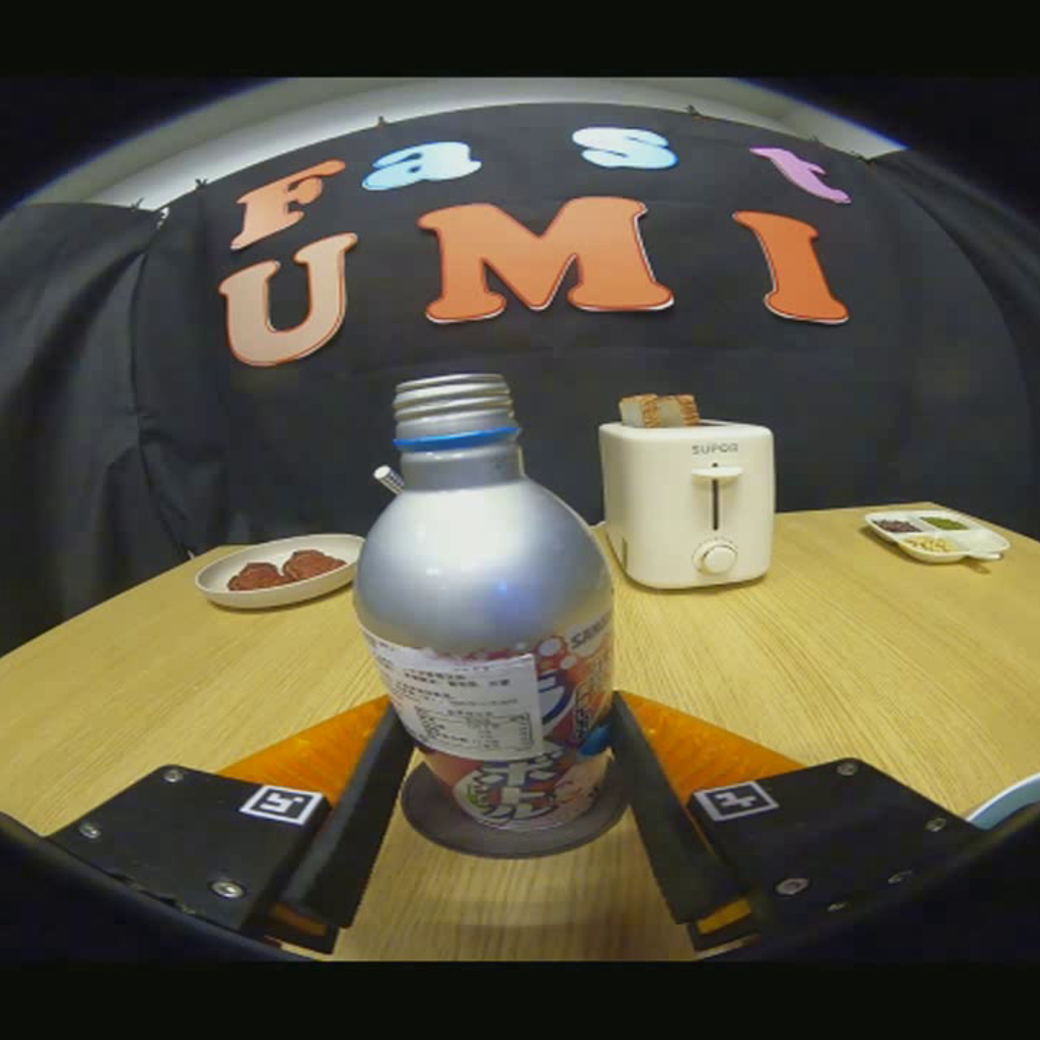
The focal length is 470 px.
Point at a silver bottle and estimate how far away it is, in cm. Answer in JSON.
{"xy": [484, 592], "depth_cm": 9.9}
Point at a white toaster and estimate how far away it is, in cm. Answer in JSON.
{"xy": [689, 499], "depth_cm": 33.5}
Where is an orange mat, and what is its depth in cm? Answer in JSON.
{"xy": [722, 750], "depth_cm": 9.9}
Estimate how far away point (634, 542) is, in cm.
37.1
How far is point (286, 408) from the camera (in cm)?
79.4
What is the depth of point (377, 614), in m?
0.107
